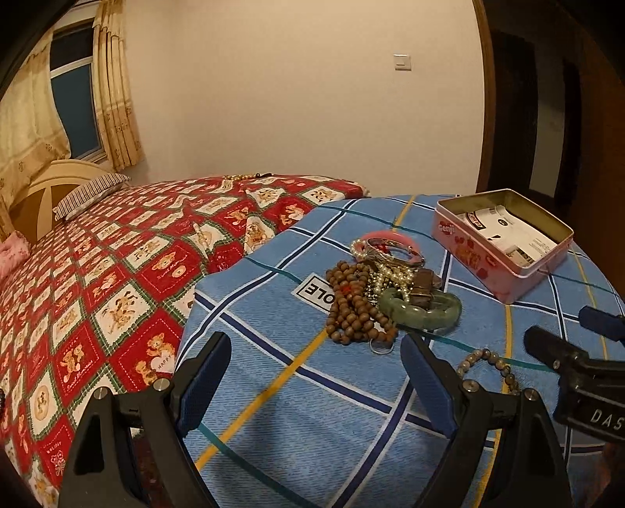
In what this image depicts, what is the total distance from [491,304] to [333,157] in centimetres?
136.2

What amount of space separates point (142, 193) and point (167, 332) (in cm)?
91.1

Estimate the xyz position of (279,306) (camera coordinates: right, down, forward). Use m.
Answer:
(-0.030, 0.032, 0.204)

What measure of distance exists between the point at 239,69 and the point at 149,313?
5.606 ft

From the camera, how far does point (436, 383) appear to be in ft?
0.24

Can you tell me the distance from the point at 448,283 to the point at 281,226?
0.25 meters

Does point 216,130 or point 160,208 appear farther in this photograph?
point 216,130

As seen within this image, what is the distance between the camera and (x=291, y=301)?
0.697 ft

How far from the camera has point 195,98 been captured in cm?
138.9

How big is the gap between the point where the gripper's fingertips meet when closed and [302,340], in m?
0.05

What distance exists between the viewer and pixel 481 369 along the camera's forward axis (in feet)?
0.47

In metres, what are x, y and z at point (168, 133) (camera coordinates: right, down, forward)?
(-1.328, -1.239, 1.622)

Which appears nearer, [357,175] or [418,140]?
[418,140]

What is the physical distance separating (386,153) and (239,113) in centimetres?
105.1

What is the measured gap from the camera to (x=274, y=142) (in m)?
1.44

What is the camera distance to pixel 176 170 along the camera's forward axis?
1853 millimetres

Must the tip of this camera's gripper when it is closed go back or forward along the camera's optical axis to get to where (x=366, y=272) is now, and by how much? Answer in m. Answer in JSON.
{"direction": "forward", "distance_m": 0.095}

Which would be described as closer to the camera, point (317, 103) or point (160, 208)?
point (160, 208)

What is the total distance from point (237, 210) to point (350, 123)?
1.11 meters

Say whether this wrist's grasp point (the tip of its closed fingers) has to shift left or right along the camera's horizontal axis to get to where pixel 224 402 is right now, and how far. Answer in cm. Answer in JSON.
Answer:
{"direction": "left", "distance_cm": 6.0}

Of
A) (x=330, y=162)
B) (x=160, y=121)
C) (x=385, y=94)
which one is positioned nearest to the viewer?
(x=385, y=94)

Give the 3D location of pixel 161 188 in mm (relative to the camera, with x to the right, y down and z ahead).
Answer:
(-630, -333, 796)

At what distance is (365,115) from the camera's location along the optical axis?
110.8 cm

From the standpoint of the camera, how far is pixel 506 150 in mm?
909

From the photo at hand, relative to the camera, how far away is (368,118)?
3.655 ft

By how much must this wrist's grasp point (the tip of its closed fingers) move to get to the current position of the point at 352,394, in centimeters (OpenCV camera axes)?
(2.4, 4.7, 1.1)

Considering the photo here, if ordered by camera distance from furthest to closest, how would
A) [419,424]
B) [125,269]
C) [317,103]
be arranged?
[317,103]
[125,269]
[419,424]
